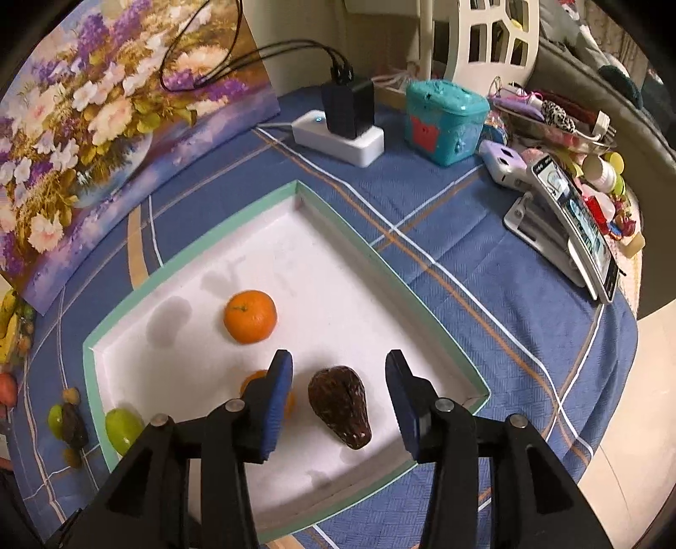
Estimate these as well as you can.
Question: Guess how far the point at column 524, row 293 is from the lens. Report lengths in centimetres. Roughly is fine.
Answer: 18

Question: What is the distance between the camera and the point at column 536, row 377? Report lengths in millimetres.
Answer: 147

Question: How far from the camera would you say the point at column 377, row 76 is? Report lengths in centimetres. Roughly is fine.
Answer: 36

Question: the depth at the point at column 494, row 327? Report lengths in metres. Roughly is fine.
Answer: 0.17

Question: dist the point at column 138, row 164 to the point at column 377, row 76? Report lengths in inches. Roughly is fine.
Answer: 17

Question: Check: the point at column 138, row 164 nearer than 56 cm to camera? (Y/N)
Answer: Y

